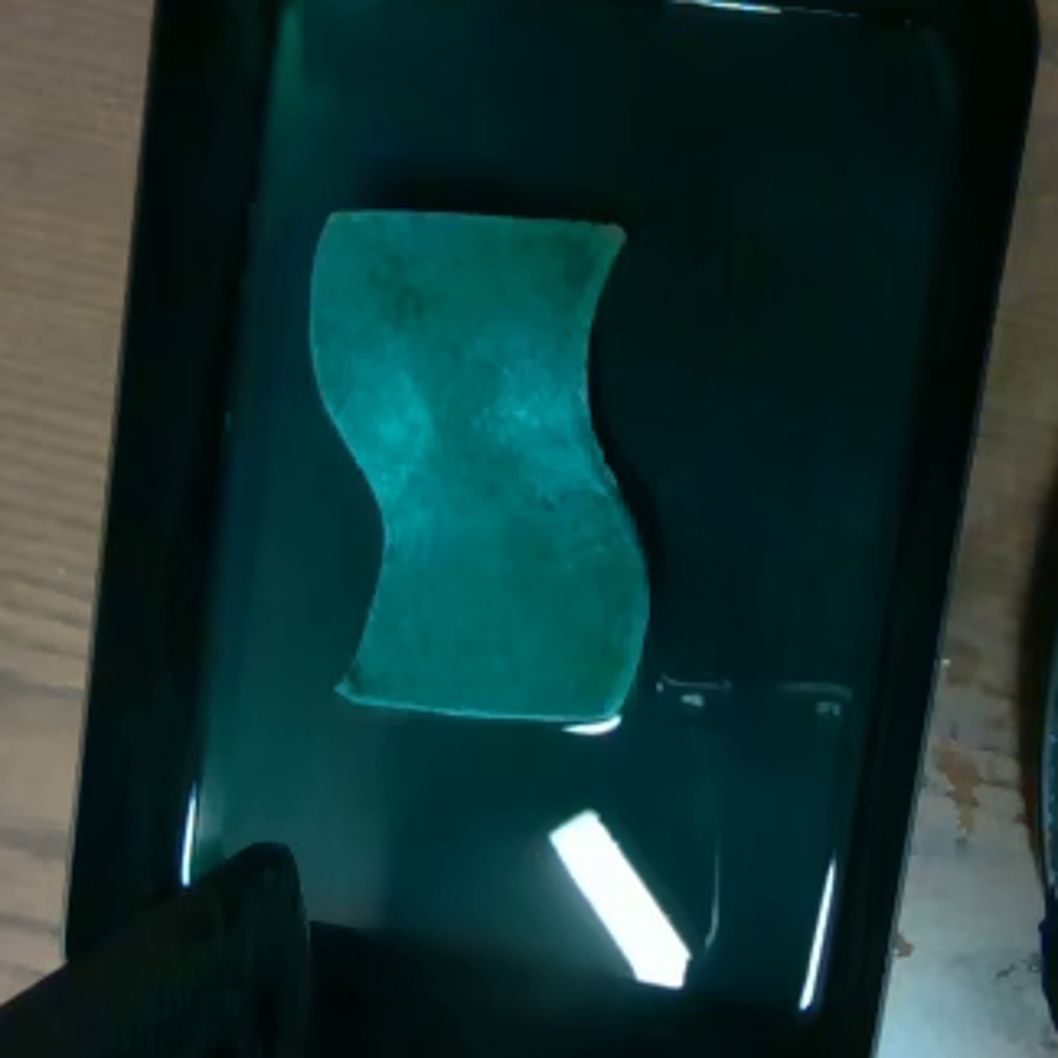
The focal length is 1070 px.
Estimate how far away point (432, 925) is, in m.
0.279
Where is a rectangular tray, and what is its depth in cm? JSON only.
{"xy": [932, 432], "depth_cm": 26.0}
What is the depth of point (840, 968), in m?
0.270
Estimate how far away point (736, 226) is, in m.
0.264
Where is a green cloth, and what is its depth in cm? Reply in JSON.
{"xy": [481, 468], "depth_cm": 24.5}
